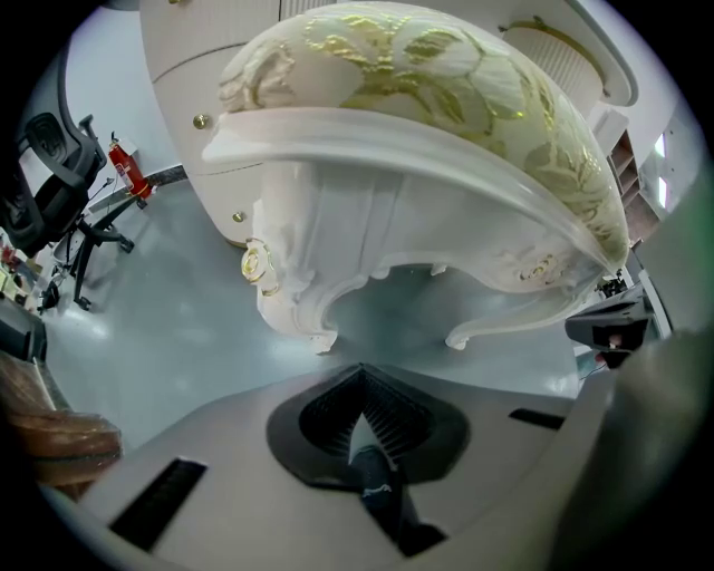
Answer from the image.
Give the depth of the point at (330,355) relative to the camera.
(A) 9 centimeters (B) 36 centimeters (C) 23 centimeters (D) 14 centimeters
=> (B) 36 centimeters
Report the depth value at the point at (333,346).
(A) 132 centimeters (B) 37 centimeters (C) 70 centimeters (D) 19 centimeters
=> (B) 37 centimeters
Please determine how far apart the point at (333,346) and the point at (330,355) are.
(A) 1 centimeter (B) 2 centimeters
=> (B) 2 centimeters
